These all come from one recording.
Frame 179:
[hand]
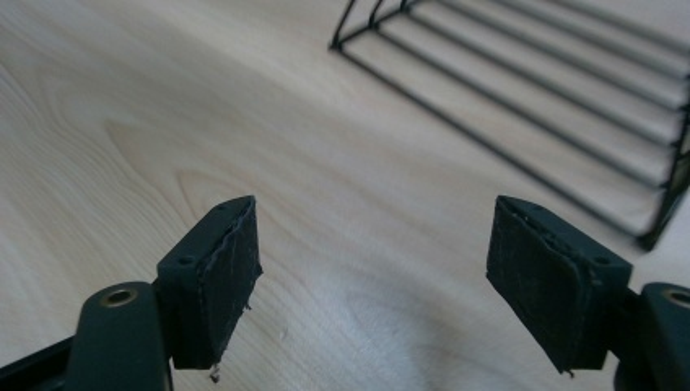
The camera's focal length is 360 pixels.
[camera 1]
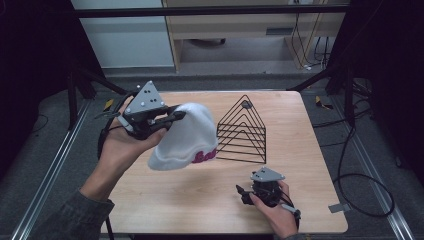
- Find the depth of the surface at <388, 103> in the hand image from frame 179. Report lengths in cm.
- 19.2 cm
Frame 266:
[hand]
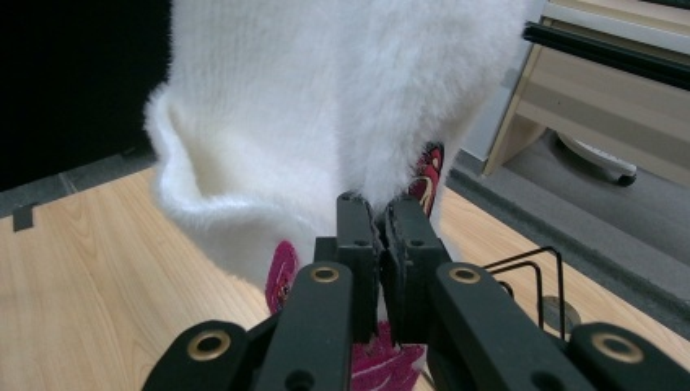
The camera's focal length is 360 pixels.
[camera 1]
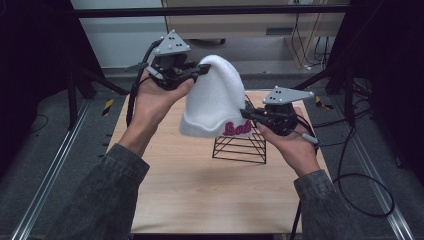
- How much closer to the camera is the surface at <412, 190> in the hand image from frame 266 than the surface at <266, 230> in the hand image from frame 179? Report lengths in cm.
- 3.3 cm
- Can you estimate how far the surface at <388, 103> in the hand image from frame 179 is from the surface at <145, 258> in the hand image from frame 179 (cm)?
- 13.8 cm
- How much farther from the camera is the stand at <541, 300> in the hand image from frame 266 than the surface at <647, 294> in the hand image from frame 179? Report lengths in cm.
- 36.4 cm
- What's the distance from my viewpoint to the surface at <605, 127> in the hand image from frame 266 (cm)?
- 119.8 cm
